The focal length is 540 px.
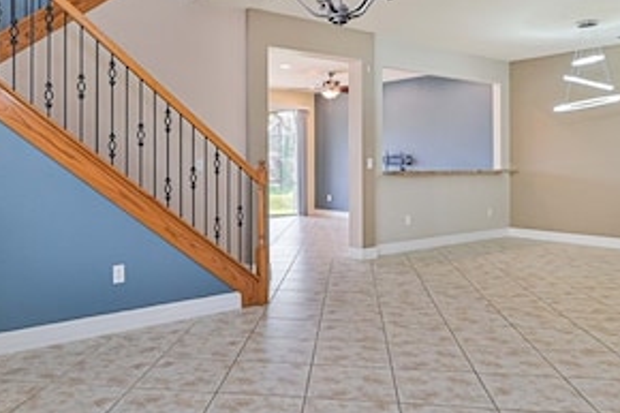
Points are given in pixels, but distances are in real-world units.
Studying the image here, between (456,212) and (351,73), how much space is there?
8.68 ft

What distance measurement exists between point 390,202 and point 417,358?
3813mm

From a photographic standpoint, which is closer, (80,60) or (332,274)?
(80,60)

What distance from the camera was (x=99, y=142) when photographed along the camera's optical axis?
452 centimetres

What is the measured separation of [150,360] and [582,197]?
263 inches

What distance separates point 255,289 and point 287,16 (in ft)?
9.87

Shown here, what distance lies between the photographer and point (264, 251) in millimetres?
4525

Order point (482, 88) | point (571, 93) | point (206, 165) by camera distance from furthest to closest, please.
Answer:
point (482, 88)
point (571, 93)
point (206, 165)

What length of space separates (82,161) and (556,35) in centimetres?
589

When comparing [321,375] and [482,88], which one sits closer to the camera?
[321,375]

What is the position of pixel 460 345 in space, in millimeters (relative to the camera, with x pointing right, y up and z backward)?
(931, -866, -3598)

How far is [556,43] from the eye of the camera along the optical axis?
726 centimetres

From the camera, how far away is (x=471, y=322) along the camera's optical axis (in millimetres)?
4120

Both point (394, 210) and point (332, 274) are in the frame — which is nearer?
point (332, 274)

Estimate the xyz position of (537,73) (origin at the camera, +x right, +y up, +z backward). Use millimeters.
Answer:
(3295, 1980, -8167)

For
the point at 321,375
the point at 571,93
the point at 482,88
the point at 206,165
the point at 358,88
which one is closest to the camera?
the point at 321,375

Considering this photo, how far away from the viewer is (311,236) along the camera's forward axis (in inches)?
337

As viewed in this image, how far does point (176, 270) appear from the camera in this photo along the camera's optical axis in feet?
13.0

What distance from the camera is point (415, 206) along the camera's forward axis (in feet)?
24.1

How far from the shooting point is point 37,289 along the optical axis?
3.28 m

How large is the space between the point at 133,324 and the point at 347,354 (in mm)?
1487

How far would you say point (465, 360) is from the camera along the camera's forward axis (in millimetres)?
3332

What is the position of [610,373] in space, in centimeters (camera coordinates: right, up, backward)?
(162, -89, -319)
